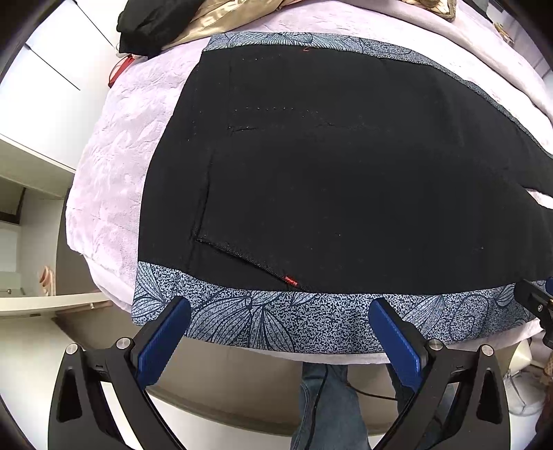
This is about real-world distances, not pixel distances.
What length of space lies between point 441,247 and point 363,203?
0.072 m

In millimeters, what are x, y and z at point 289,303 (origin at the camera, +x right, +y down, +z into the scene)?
(9, 47, 141)

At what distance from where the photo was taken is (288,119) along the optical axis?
16.5 centimetres

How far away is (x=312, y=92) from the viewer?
0.167m

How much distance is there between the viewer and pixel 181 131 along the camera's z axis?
0.581 feet

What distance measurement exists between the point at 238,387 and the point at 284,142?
0.896 meters

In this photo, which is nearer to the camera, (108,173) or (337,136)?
(337,136)

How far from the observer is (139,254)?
159mm

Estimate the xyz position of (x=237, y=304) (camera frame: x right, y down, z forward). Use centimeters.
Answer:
(-2.9, 5.0, 14.7)

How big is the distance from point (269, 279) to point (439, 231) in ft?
0.441

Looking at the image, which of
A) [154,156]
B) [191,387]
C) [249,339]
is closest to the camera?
[249,339]

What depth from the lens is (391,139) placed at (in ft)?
0.492

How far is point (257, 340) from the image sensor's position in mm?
138

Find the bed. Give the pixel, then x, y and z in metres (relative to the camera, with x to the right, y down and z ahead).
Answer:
[114, 165], at (-0.194, -0.081, 0.189)

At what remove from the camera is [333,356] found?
151 mm

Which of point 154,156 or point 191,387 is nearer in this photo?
point 154,156

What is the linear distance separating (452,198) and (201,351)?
0.906 metres

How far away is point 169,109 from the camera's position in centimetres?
19.3
